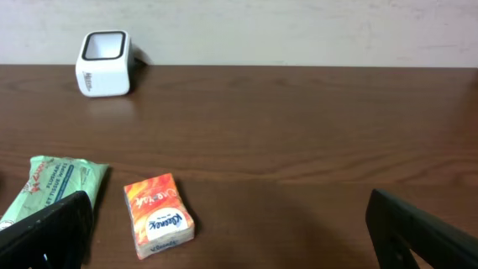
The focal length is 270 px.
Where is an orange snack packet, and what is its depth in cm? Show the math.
Pixel: (162, 221)
Endpoints: (148, 179), (168, 247)
Size in pixels = sqrt((168 - 148)^2 + (247 - 179)^2) = 71 px
Physical size: about 6.9 cm
Distance from the camera = focal length * physical size / size in pixels = 270 * 6.9 / 71 = 26.2 cm
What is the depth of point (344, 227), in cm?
26.7
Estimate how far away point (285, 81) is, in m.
0.530
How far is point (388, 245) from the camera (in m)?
0.081
